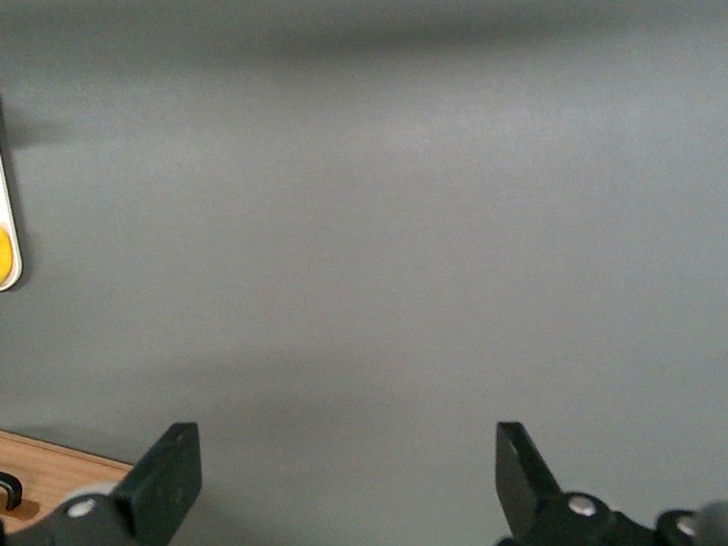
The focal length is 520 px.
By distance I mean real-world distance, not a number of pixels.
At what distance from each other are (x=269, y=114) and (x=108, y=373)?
0.373 m

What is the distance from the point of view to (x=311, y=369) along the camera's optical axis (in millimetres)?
643

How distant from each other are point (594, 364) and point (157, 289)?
536 millimetres

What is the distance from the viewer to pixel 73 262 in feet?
2.057

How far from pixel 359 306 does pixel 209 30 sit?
356 millimetres

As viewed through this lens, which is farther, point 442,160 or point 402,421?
point 402,421

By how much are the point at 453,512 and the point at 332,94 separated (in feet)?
1.779

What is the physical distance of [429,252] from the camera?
612mm

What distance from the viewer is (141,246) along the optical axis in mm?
620

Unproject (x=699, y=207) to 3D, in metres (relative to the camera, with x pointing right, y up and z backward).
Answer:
(0.389, 0.076, -0.592)

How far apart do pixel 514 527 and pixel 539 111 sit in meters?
0.536

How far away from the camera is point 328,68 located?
0.575 metres

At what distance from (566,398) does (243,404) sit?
1.315 ft

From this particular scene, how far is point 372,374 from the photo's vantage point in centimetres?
64.3

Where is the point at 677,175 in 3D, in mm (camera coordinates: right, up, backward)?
(360, 112, -586)

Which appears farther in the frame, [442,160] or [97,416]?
[97,416]

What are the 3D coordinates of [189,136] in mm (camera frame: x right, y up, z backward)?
(-199, 157, -593)

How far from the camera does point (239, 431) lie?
660 millimetres

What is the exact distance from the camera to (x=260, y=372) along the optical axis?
64.6 centimetres

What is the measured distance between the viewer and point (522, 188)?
59.3cm

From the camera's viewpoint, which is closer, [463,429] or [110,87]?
[110,87]
